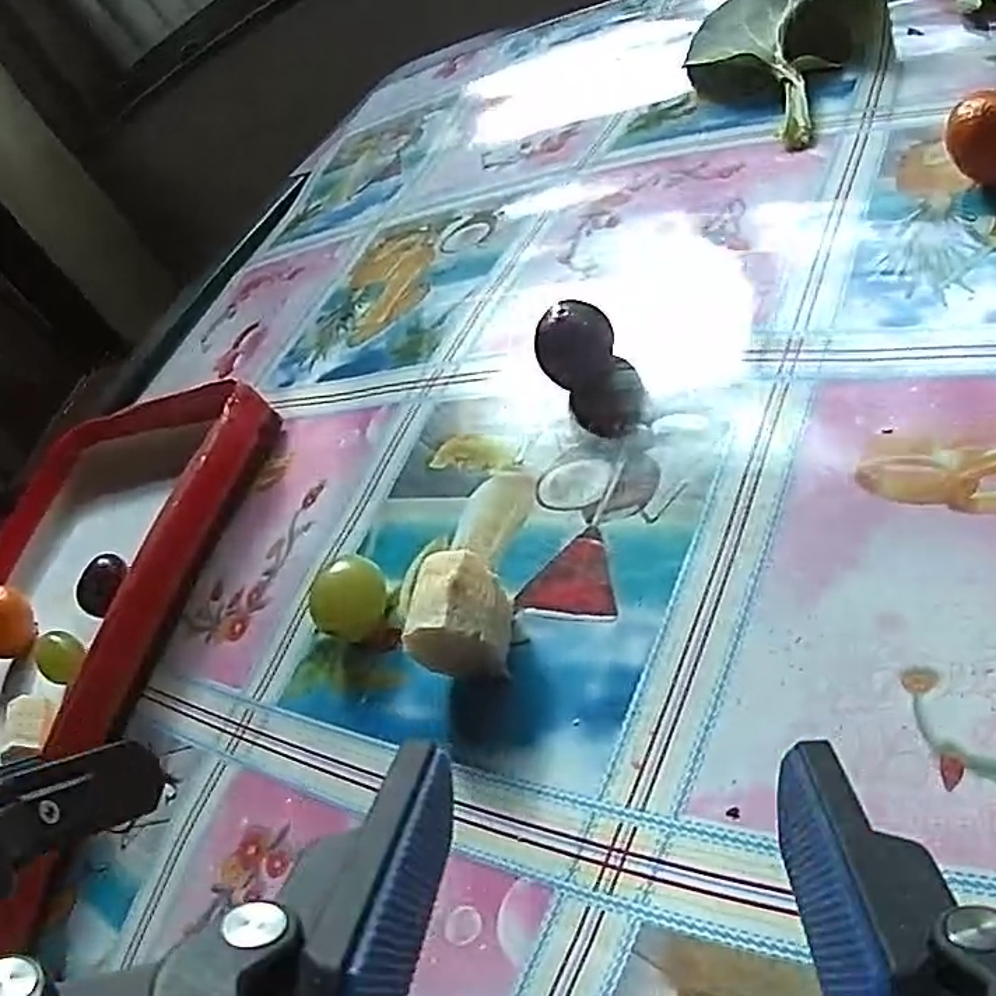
### If someone behind the camera can't find the banana chunk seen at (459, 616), should I say check to the right or left of the tangerine seen at (995, 129)?
left

### Rotating the picture 90 degrees counterclockwise, which would sit farther right, the banana chunk or the tangerine seen at (995, 129)?
the banana chunk

### Someone behind the camera has a finger on the banana chunk. Should I tell them to slide it right or left to reach the tangerine seen at (995, 129)?
right

### If the dark fruit seen at (575, 337) and the green grape seen at (350, 596) exchange spots in this image, where does the dark fruit seen at (575, 337) sit relative to the green grape seen at (350, 596), left or right?
left

### Suppose the dark fruit seen at (575, 337) stays put and the green grape seen at (350, 596) is blown toward it. Would the green grape seen at (350, 596) drift to the right in the photo?
yes

